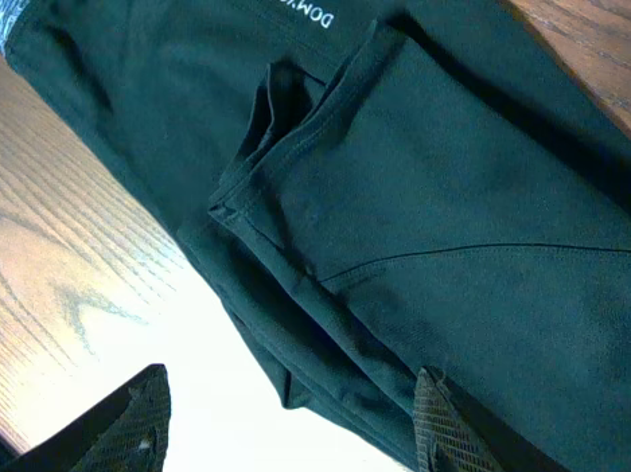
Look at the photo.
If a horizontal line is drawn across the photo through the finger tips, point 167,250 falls above it.
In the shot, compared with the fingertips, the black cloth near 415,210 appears higher.
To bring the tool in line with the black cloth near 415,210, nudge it right.
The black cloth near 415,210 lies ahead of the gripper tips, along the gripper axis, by 5 inches.
